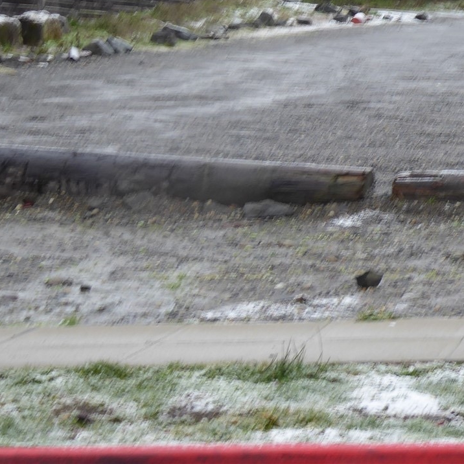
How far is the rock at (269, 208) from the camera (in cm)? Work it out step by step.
Edges: (243, 212), (295, 207)
Actual size ≈ 30.9 cm
Size in the image = √((295 - 243)² + (212 - 207)²) = 52 px
Focal length ≈ 2250 px
Distance = focal length · actual size / size in the image = 2250 · 30.9 / 52 = 1337.0 cm
